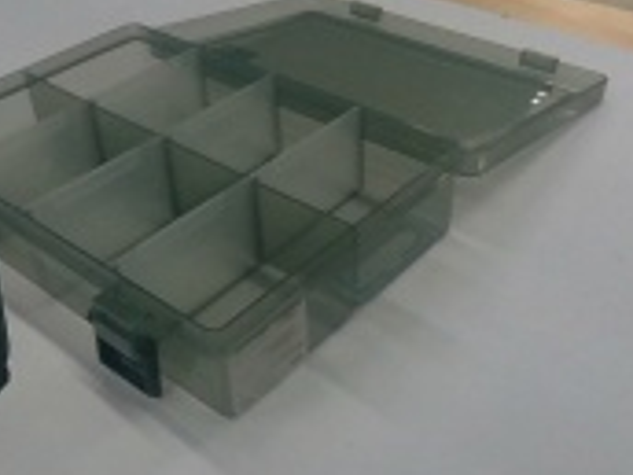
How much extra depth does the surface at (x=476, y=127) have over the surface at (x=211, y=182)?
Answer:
roughly 7.0 cm
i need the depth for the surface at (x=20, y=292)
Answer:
roughly 30.8 cm
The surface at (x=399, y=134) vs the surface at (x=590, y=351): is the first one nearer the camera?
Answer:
nope
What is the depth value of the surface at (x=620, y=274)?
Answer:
roughly 30.1 cm
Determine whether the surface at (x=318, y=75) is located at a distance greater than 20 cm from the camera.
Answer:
yep
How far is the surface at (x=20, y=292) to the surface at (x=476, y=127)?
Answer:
roughly 21.4 cm
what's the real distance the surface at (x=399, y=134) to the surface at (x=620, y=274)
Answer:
roughly 10.1 cm
